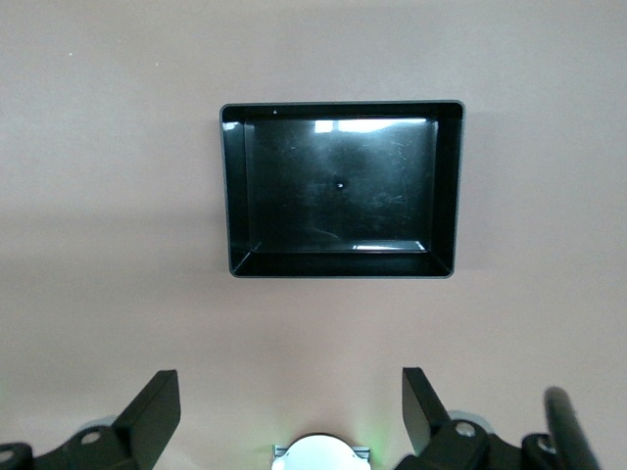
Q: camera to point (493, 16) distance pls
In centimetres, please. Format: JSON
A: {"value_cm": 54.6}
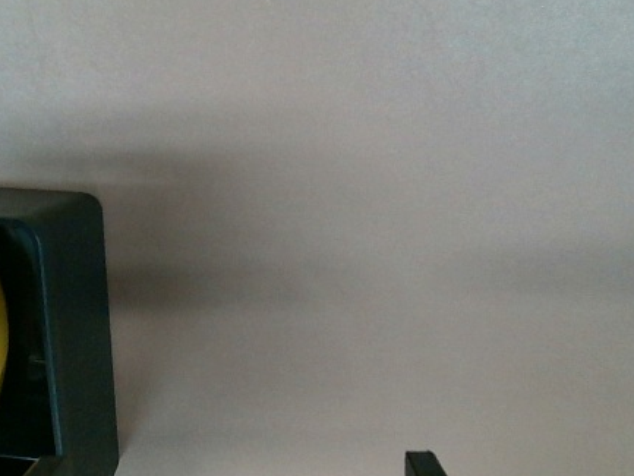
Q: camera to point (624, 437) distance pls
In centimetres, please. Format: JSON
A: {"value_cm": 40.1}
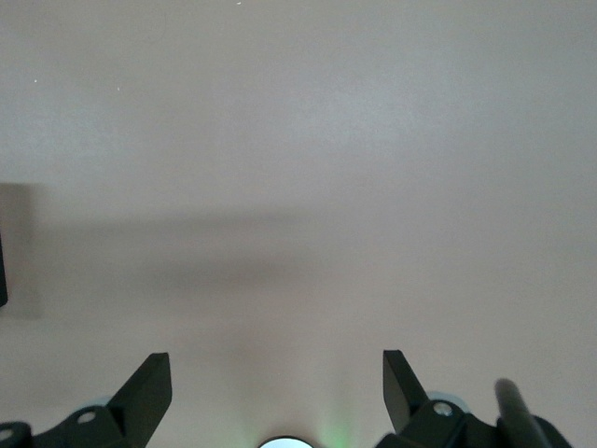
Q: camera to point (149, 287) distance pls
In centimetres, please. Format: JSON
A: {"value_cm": 66.0}
